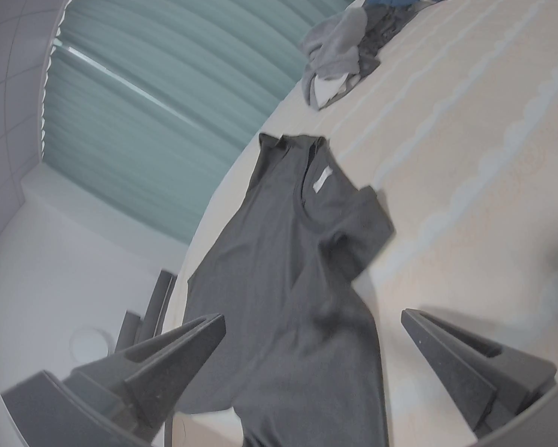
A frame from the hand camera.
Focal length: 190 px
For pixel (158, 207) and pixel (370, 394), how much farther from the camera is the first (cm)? 210
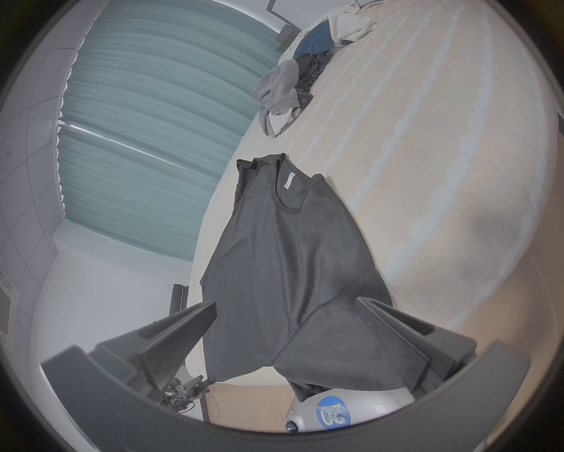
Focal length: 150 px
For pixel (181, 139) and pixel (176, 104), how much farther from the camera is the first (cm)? 24
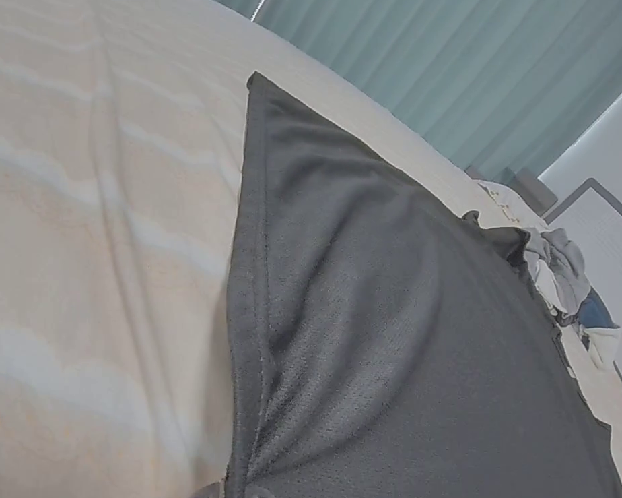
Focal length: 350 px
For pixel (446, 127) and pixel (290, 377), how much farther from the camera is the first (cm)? 168
